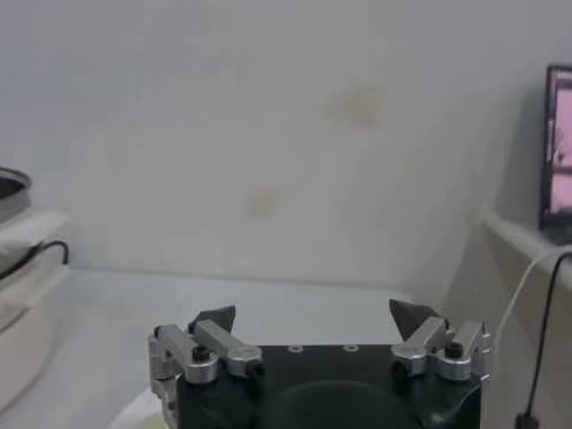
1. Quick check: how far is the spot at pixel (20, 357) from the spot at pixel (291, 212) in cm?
42.2cm.
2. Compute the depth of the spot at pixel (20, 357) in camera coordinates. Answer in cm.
41.3cm.
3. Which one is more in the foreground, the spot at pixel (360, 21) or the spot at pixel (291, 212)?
The spot at pixel (360, 21).
